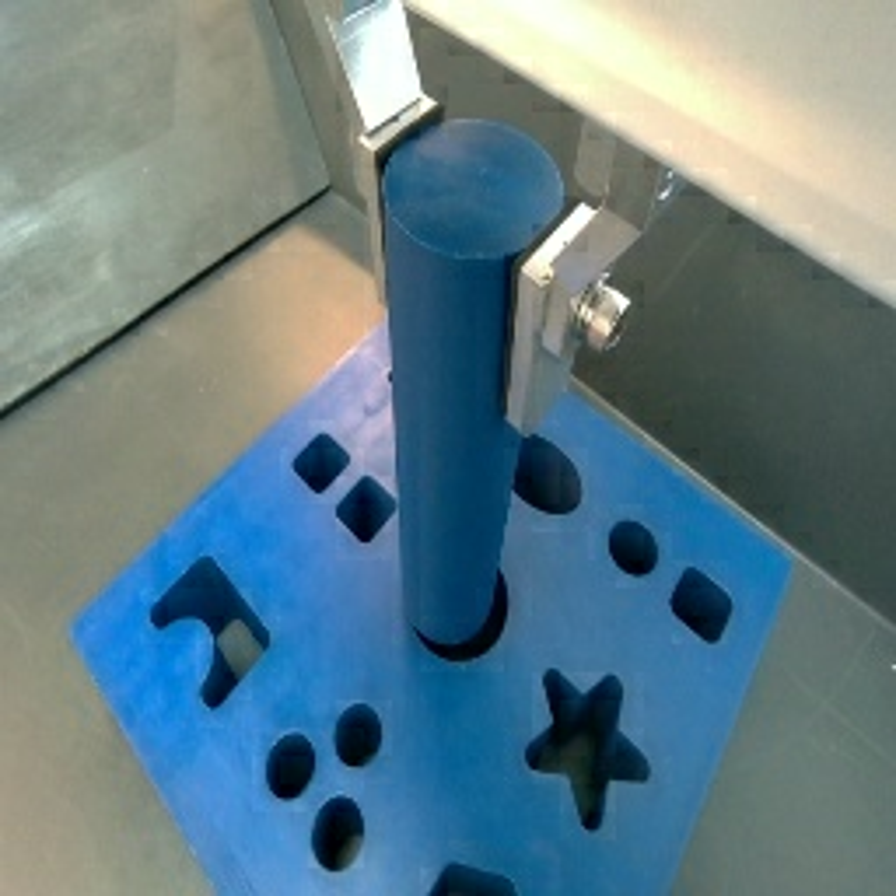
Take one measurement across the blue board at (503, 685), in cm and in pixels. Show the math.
Actual span ≈ 24.6 cm
Edge pixels: (152, 550), (714, 766)
Span in the image = sqrt((714 - 152)^2 + (766 - 550)^2) = 602 px
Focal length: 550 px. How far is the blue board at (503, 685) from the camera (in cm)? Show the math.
Depth = focal length * actual span / span in the image = 550 * 24.6 / 602 = 22.5 cm
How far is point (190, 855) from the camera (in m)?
0.234
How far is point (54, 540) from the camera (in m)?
0.311
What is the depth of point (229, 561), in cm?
24.7
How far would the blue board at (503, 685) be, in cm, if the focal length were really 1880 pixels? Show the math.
Depth = focal length * actual span / span in the image = 1880 * 24.6 / 602 = 76.8 cm
